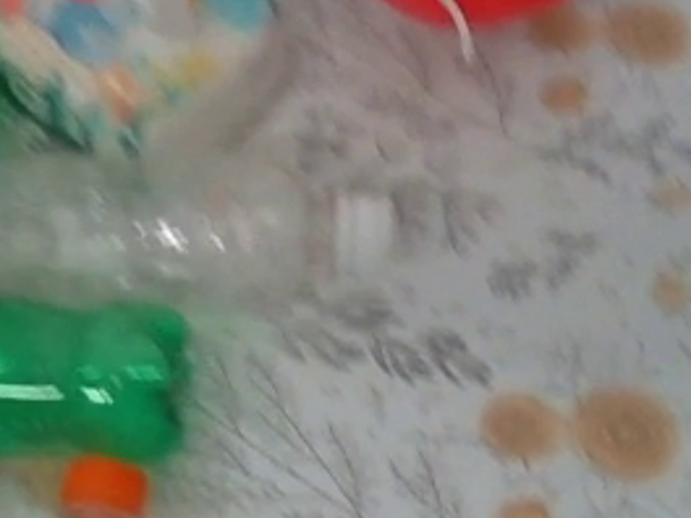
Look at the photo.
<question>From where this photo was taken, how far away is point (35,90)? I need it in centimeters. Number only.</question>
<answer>43.2</answer>
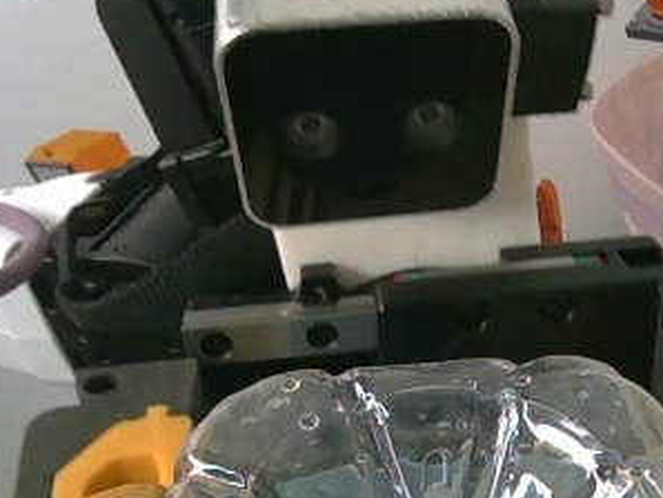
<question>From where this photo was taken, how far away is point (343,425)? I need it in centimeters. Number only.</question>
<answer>9.3</answer>
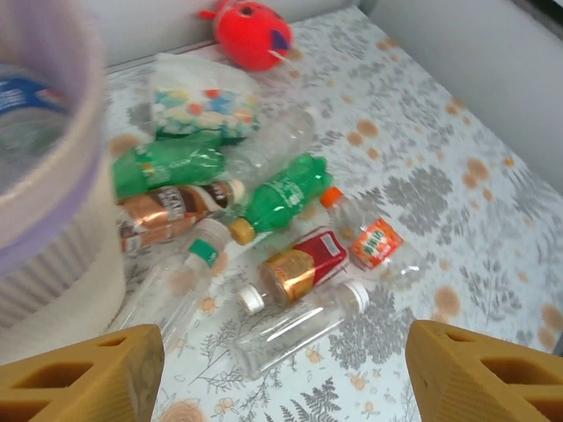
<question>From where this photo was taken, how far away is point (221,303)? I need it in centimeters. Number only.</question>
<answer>39.4</answer>
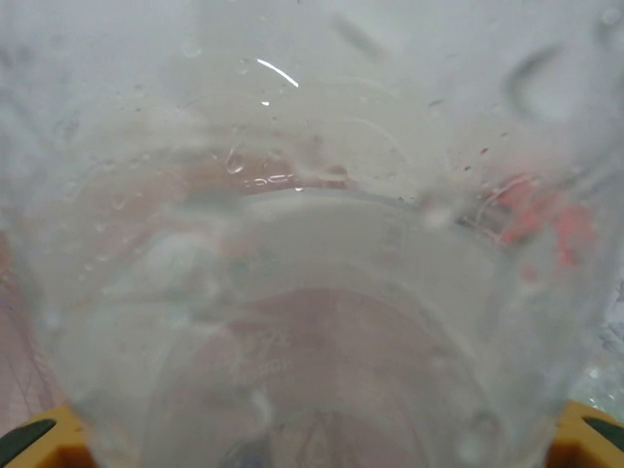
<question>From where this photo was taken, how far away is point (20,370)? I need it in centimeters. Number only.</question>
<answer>23.2</answer>
